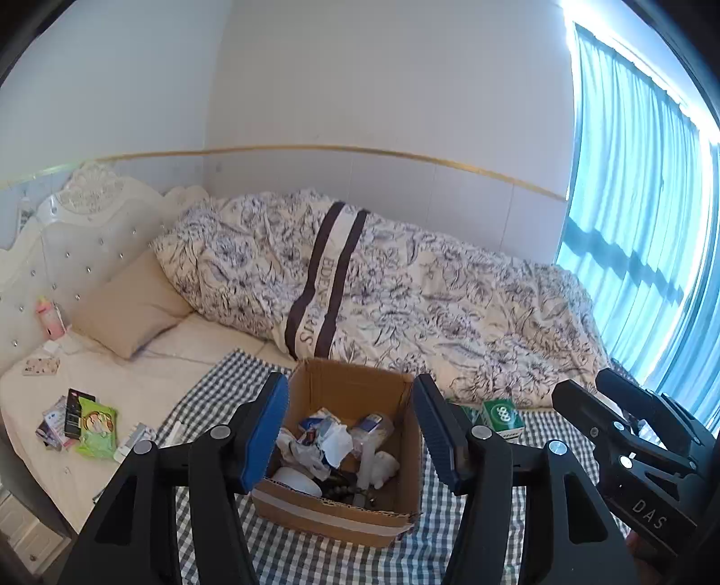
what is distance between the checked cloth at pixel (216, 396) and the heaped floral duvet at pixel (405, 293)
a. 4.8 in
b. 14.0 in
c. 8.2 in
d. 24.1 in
d
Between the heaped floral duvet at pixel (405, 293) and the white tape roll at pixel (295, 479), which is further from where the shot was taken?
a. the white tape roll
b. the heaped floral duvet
b
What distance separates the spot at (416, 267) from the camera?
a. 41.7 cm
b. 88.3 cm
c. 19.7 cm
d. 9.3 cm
b
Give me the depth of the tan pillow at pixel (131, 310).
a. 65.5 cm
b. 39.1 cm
a
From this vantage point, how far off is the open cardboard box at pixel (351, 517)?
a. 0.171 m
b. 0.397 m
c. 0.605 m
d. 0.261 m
d
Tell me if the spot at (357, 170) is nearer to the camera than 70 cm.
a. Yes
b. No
b
